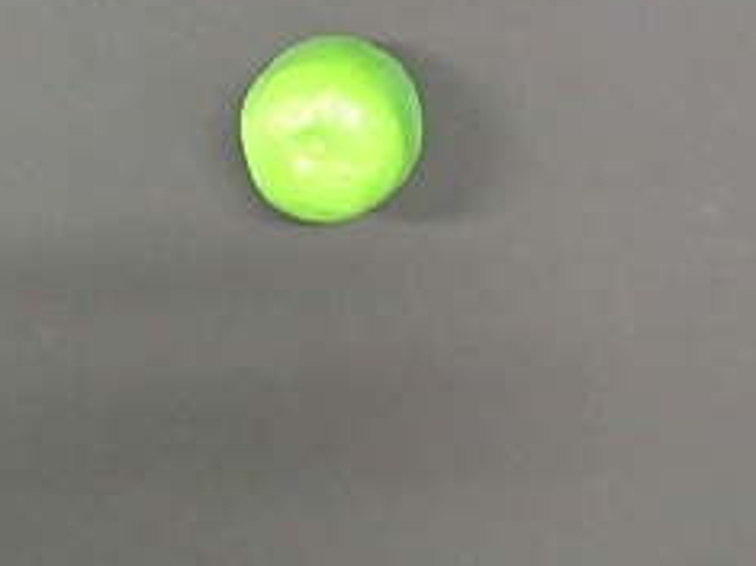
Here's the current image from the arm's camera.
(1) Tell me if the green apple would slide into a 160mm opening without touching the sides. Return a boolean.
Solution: true
